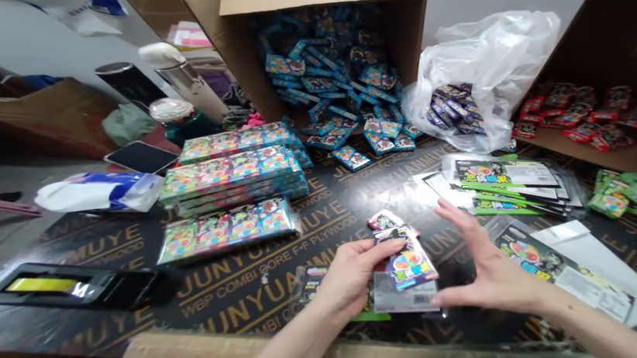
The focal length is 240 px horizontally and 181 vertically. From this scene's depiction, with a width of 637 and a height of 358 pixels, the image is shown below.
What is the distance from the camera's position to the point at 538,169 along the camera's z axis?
400 mm

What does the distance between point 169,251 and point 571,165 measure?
2.501 feet

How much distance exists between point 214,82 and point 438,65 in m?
0.56

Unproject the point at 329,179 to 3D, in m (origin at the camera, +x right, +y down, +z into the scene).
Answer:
(0.025, 0.002, 0.522)

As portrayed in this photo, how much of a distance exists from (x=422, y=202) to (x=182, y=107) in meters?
0.55

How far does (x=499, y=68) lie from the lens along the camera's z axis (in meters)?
0.35

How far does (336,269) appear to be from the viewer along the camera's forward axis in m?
0.28

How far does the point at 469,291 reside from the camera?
220 millimetres

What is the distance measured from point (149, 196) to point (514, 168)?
72.7 cm

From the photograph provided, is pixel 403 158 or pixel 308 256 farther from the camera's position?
pixel 403 158

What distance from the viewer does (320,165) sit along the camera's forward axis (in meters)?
0.55

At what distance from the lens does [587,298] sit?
0.912 feet

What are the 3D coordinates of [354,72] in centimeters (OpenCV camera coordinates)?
(8.7, -35.8, 58.5)

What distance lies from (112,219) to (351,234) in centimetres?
46.2

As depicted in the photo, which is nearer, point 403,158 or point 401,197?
point 401,197

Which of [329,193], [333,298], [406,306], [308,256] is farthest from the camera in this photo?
[329,193]

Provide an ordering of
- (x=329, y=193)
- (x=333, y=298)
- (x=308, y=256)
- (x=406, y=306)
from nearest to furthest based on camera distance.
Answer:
1. (x=333, y=298)
2. (x=406, y=306)
3. (x=308, y=256)
4. (x=329, y=193)

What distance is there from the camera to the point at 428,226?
403mm

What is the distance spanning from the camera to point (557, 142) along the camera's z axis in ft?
1.43

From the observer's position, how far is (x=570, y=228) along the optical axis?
333 mm

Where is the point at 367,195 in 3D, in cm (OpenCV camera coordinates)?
(9.4, 4.3, 47.1)

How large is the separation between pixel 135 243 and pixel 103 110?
1.64 metres
